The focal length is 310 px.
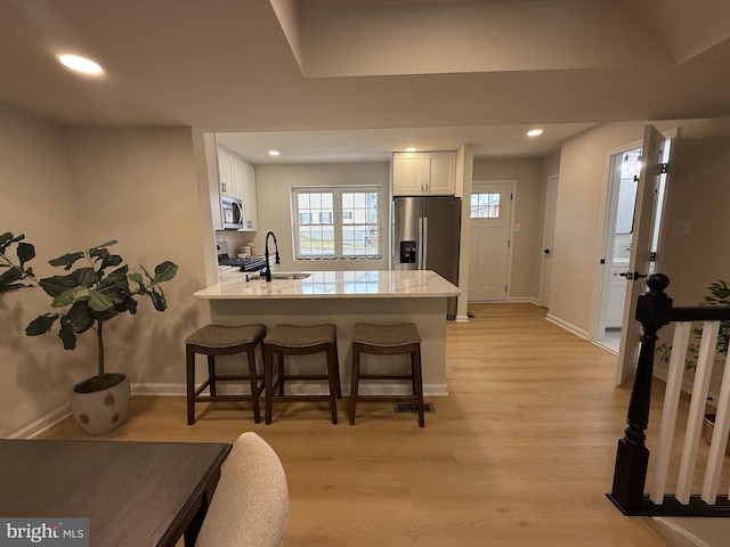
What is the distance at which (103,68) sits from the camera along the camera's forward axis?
4.67ft

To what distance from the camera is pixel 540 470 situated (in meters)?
1.70

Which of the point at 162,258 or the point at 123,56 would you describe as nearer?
the point at 123,56

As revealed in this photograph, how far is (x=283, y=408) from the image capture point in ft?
7.56

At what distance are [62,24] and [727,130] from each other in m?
3.77

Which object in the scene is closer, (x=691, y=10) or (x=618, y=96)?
(x=691, y=10)

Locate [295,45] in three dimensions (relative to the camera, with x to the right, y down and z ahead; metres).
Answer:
(-0.31, -1.02, 1.37)

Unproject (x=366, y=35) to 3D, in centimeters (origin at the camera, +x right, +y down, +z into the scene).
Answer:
(1, -114, 148)

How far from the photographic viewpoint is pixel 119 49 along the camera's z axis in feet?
4.15

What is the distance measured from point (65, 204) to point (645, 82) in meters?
3.71

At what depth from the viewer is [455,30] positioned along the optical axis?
1460 millimetres

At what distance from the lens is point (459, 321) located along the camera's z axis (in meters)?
4.23

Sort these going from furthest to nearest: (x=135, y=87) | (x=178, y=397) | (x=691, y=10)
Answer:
(x=178, y=397) → (x=135, y=87) → (x=691, y=10)

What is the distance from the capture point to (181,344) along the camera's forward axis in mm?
2449

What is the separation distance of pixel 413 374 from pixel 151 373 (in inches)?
82.5

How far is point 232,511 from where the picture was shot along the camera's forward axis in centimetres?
58

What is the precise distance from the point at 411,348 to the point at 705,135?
2.72 m

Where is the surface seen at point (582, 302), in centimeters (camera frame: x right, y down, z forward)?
(257, 34, 364)

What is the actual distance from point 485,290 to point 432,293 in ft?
11.3

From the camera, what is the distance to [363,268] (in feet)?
17.1

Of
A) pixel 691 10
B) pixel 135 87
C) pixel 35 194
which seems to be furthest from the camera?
pixel 35 194

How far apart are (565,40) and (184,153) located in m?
2.39

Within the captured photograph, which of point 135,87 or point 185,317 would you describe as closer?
point 135,87
